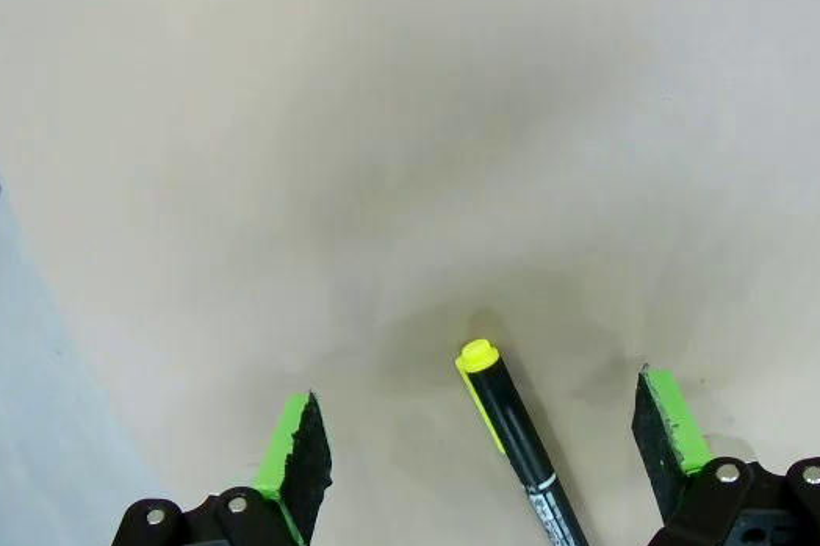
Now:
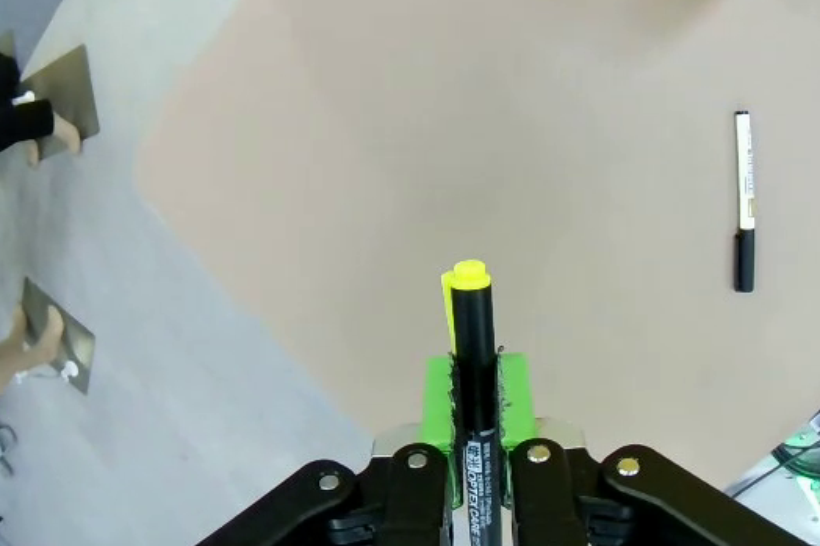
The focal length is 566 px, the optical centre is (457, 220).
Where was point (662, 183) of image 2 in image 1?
out of view
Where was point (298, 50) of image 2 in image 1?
out of view
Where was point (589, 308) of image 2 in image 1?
[766, 397]
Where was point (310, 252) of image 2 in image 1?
[136, 60]
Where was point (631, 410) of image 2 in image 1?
out of view
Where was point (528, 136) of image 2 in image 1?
out of view
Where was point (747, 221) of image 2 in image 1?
out of view
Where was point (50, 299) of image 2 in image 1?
out of view
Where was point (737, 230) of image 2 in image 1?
out of view
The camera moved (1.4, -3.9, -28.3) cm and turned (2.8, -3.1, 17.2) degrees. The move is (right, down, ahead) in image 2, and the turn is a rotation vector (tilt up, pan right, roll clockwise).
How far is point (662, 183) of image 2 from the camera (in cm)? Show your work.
Same point in image 1: out of view, so can't triangulate
Depth by eye ≈ 39.9 cm
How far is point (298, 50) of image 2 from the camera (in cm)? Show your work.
Same point in image 1: out of view, so can't triangulate
Depth by eye ≈ 41.8 cm
